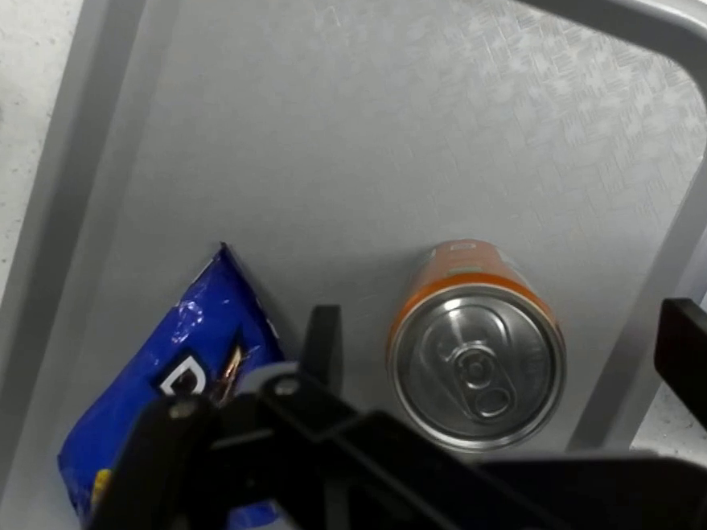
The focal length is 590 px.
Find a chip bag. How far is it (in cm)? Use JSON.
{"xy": [211, 341], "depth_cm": 26.5}
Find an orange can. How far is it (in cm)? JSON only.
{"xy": [475, 339], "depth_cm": 17.8}
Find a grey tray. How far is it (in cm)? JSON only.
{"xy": [325, 120], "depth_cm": 27.6}
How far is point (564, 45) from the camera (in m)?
0.260
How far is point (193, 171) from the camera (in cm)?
28.6
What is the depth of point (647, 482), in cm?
8.7
